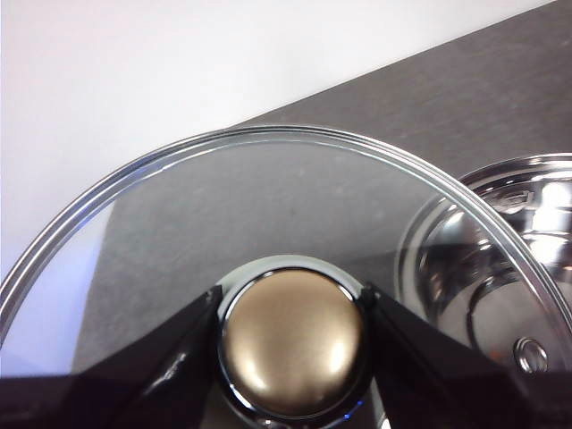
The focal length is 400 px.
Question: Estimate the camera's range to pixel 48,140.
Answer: 73.9 cm.

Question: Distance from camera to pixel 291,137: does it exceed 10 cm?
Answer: Yes.

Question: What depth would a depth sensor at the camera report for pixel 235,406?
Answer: 10.3 cm.

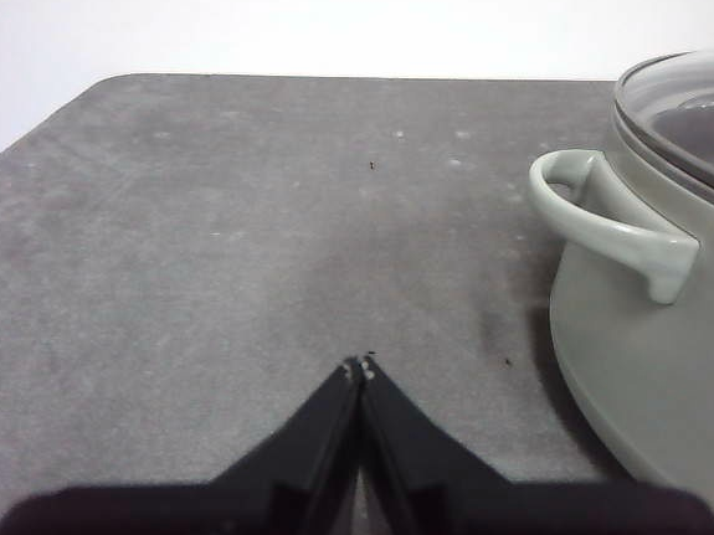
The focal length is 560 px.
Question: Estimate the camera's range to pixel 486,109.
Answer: 62.5 cm.

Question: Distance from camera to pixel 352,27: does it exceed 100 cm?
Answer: No.

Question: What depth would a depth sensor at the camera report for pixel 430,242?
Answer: 40.0 cm.

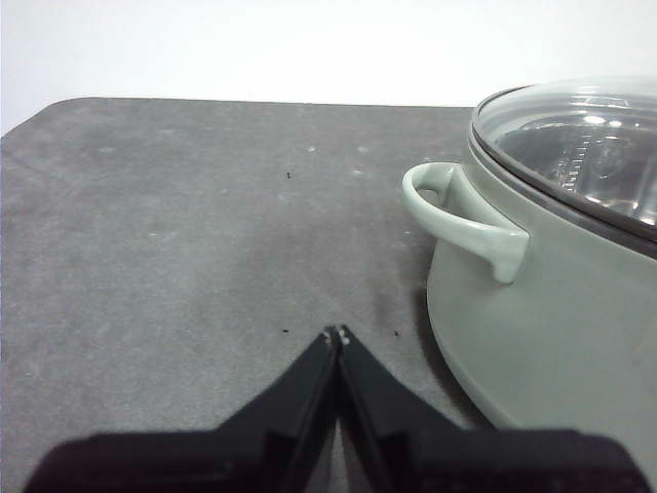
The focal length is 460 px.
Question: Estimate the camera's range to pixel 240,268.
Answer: 35.8 cm.

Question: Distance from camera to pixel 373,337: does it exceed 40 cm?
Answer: No.

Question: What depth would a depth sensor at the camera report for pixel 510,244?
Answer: 18.3 cm.

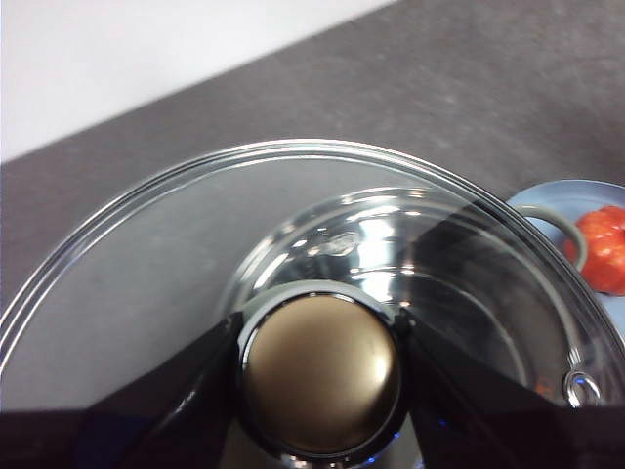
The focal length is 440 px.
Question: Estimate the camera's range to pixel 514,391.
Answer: 8.5 cm.

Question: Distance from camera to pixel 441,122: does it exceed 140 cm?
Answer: No.

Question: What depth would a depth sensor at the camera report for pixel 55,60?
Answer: 56.9 cm.

